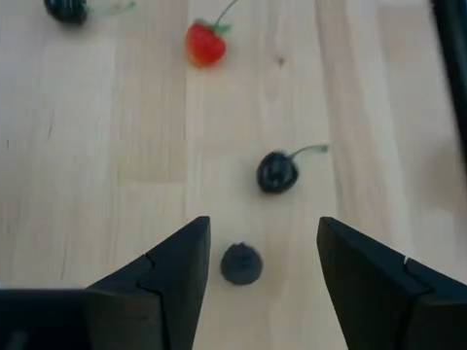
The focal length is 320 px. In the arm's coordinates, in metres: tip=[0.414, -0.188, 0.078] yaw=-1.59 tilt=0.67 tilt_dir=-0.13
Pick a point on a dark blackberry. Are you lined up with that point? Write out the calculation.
Dark blackberry: at (241, 262)
Spot straight below the gripper: (244, 251)
Offset right in the picture ~ -0.002 m
Offset up in the picture ~ -0.007 m
Picture right, in the arm's axes = (cos(yaw), sin(yaw)) = (cos(-1.59), sin(-1.59)) = (-0.019, -1.000)
Picture up, in the arm's axes = (-sin(yaw), cos(yaw)) = (1.000, -0.019)
Move = offset right * picture right + offset up * picture up = -0.002 * (-0.019, -1.000) + (-0.007) * (1.000, -0.019) = (-0.007, 0.002) m
New position = tip + move = (0.414, -0.188) + (-0.007, 0.002) = (0.407, -0.186) m
Distance to move = sqrt((-0.007)**2 + 0.002**2) = 0.007 m
Lined up (within 0.02 m)? 0.007 < 0.02, so yes
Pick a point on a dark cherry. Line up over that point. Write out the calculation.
Dark cherry: at (277, 172)
Spot straight below the gripper: (244, 251)
Offset right in the picture ~ 0.018 m
Offset up in the picture ~ 0.043 m
Picture right, in the arm's axes = (cos(yaw), sin(yaw)) = (cos(-1.59), sin(-1.59)) = (-0.019, -1.000)
Picture up, in the arm's axes = (-sin(yaw), cos(yaw)) = (1.000, -0.019)
Move = offset right * picture right + offset up * picture up = 0.018 * (-0.019, -1.000) + 0.043 * (1.000, -0.019) = (0.043, -0.019) m
New position = tip + move = (0.414, -0.188) + (0.043, -0.019) = (0.457, -0.207) m
Distance to move = sqrt(0.043**2 + (-0.019)**2) = 0.047 m
Already lined up (within 0.02 m)? 0.047 >= 0.02, so no
